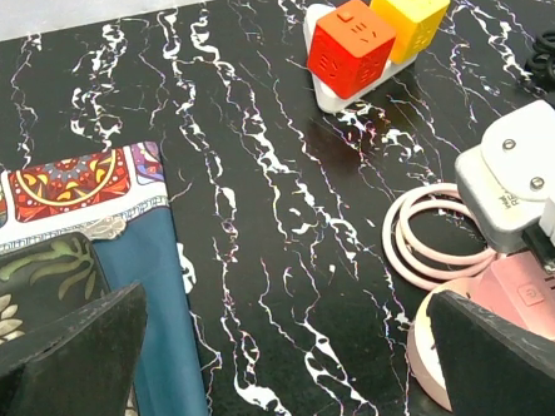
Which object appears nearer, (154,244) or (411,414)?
(411,414)

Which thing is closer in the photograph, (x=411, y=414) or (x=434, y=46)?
(x=411, y=414)

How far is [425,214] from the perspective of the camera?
44.2cm

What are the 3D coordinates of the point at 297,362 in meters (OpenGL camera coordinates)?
(0.015, -0.117, -0.362)

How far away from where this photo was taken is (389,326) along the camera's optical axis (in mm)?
377

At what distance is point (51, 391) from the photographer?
3.51 inches

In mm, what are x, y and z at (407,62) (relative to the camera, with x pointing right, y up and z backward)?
(149, 166, -559)

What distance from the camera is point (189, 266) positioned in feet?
1.373

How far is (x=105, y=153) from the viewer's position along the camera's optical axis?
1.582 ft

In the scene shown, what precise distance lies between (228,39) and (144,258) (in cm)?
32.7

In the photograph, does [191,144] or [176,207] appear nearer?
[176,207]

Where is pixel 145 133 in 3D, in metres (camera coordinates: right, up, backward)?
(-0.137, 0.078, -0.521)

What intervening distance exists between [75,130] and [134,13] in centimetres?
22.0

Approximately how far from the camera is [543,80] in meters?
0.551

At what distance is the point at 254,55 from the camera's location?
595 millimetres

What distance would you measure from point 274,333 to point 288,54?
0.356 m

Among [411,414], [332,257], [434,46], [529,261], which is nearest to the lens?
[529,261]

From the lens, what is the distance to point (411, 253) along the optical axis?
416 mm

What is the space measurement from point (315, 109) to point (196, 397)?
32.4 centimetres

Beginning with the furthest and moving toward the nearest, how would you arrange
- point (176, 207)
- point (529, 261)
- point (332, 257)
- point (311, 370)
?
point (176, 207), point (332, 257), point (311, 370), point (529, 261)

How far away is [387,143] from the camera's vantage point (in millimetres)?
499

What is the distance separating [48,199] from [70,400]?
408 millimetres

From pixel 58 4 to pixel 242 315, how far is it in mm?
477
